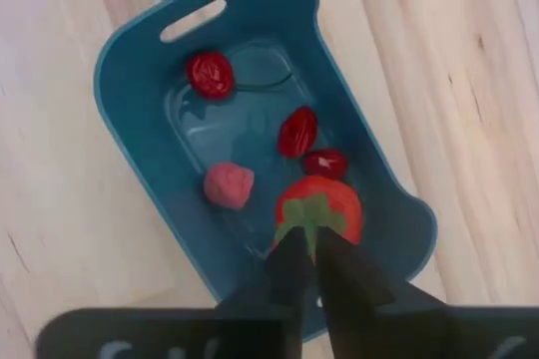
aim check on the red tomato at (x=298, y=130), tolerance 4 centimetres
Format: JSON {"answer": true}
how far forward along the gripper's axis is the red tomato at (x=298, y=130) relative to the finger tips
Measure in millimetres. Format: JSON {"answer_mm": 80}
